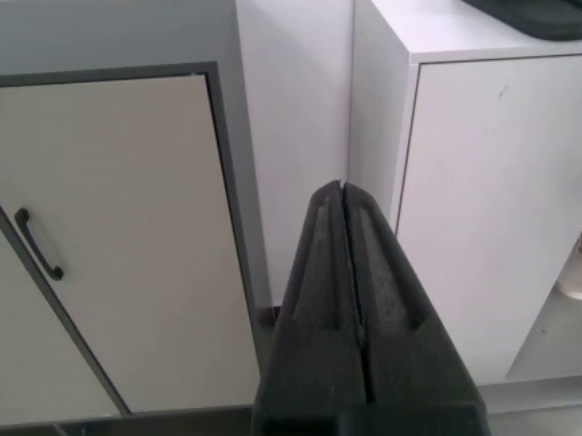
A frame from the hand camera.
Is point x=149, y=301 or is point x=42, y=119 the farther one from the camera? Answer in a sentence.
Point x=149, y=301, it's more distant.

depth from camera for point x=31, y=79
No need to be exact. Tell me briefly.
About 385 mm from the camera.

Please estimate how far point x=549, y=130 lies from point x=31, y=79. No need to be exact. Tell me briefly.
Estimated: 480 mm.

